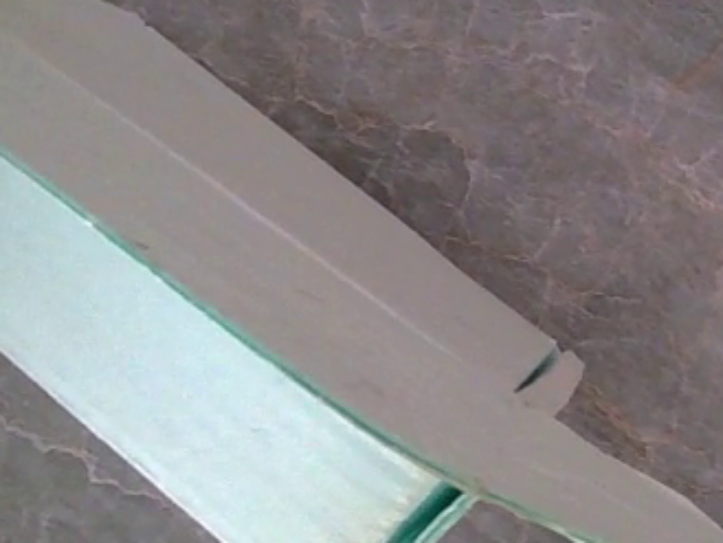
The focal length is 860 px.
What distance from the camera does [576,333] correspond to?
212 mm

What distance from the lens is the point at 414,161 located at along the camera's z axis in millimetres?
227

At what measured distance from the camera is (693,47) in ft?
0.678

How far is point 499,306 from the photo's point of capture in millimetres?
213

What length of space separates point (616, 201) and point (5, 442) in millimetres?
182

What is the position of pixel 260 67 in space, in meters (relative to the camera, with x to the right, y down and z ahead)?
(-0.027, -0.056, 0.241)

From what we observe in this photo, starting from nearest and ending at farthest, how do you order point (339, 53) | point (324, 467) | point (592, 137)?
1. point (324, 467)
2. point (592, 137)
3. point (339, 53)

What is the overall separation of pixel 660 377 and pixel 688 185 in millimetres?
48

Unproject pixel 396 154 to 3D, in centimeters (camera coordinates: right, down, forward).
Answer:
(1.0, -3.1, 22.8)

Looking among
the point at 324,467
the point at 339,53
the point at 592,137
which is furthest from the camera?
the point at 339,53

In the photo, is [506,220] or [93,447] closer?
[506,220]

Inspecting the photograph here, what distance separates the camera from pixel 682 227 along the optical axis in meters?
0.205

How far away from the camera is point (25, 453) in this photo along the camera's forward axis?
255 mm

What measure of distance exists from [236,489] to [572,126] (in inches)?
5.23

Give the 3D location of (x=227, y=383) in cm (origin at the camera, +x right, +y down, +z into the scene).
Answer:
(-1.8, 1.6, 12.5)

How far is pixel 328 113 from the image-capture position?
234 mm

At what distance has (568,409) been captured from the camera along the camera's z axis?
21.1 cm

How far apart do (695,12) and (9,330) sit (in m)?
0.170

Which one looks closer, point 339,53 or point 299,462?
point 299,462

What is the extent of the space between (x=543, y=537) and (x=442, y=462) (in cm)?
13.5

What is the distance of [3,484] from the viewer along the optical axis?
0.257 meters

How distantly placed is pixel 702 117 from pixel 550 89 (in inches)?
1.54

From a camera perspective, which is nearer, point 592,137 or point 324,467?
point 324,467
